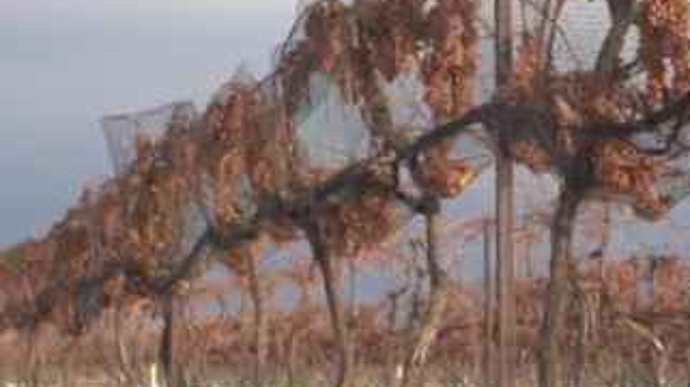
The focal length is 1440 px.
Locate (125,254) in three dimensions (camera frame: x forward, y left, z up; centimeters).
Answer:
(1784, 269, -75)

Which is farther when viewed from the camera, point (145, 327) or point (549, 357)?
point (145, 327)

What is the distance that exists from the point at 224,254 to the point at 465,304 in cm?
1579

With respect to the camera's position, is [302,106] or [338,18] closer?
[338,18]

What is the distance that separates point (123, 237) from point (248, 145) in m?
5.08

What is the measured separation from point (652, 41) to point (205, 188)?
8542 mm

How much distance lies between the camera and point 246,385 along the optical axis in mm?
52840

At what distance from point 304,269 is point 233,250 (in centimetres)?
418

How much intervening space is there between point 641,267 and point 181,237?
13754 millimetres

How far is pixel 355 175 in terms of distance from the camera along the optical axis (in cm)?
1145

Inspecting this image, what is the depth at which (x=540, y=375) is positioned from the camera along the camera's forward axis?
756cm

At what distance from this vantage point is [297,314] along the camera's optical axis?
37637mm

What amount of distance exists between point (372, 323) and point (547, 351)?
111 feet

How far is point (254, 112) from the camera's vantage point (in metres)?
13.1

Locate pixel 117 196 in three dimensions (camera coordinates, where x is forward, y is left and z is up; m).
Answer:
(18.52, 2.91, -0.04)

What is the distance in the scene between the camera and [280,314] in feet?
127

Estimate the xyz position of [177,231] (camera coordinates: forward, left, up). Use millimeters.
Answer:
(16408, 1896, -424)

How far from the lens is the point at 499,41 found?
26.5 feet

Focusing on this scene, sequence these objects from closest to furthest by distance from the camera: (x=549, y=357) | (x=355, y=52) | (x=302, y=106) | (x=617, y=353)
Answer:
(x=549, y=357)
(x=355, y=52)
(x=302, y=106)
(x=617, y=353)

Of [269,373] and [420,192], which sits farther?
[269,373]

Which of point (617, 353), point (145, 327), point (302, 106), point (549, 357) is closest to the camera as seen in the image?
point (549, 357)

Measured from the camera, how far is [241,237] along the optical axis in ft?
47.6

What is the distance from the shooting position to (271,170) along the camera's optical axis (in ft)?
42.6
